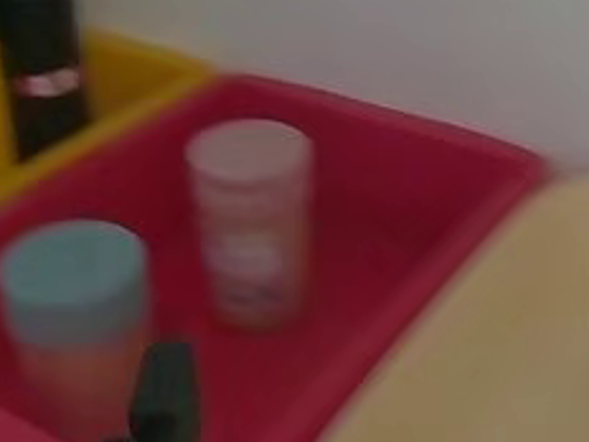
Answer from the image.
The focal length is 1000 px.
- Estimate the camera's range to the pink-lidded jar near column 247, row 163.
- Its depth is about 15.8 inches.
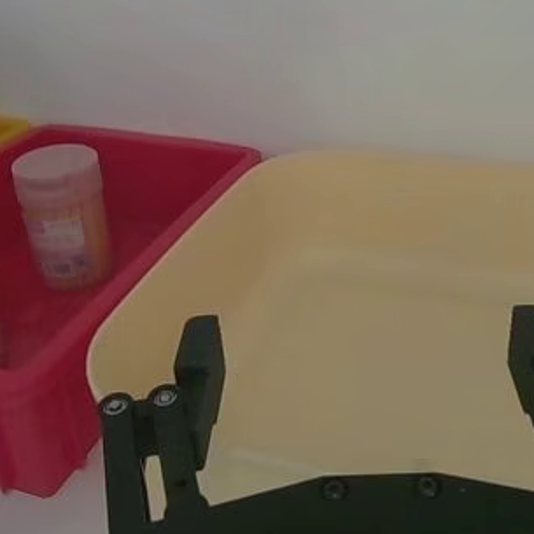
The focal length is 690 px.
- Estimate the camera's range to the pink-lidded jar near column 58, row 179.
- Its depth is about 15.4 inches.
